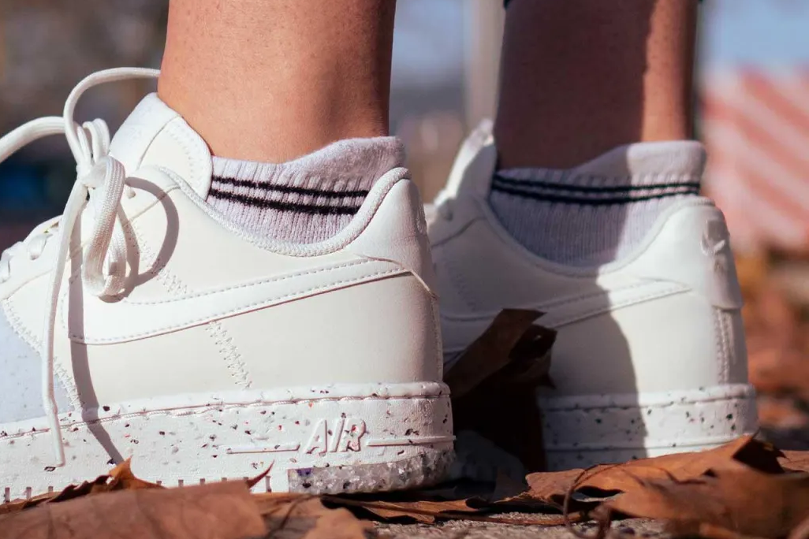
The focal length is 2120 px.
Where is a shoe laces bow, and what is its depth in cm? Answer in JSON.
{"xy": [77, 215], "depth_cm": 77.0}
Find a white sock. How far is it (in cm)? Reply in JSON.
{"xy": [598, 199], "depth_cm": 86.4}
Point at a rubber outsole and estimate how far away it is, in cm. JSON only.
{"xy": [91, 447], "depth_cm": 76.6}
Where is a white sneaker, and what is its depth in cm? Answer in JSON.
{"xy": [110, 354], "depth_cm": 76.6}
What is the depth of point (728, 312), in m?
0.85
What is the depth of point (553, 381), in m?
0.85
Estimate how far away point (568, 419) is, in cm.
84.3
